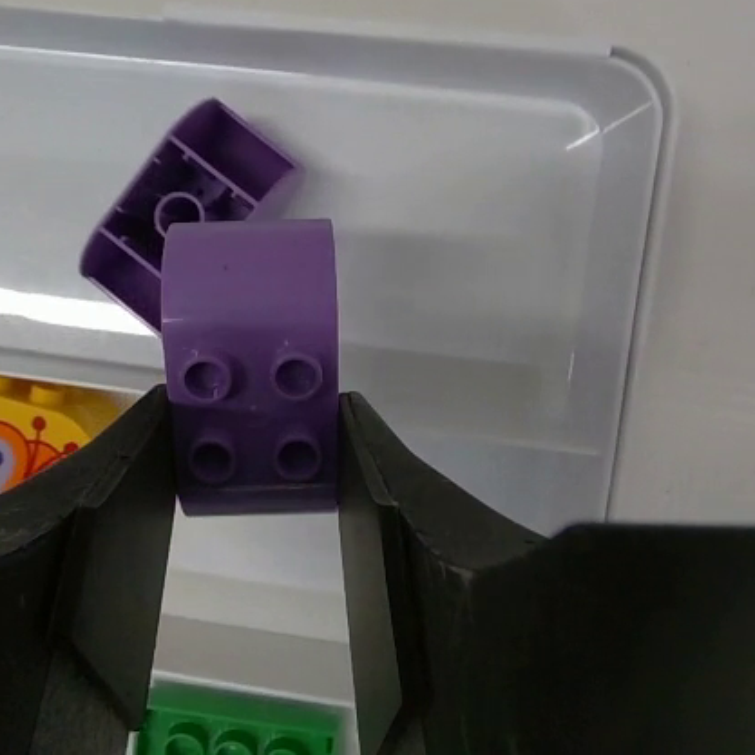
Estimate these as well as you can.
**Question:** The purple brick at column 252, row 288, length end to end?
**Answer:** It measures roughly 5.6 cm.

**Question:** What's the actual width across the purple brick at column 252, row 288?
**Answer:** Best guess: 3.1 cm.

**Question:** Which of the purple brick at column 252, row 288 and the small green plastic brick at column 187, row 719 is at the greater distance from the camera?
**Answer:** Looks like the small green plastic brick.

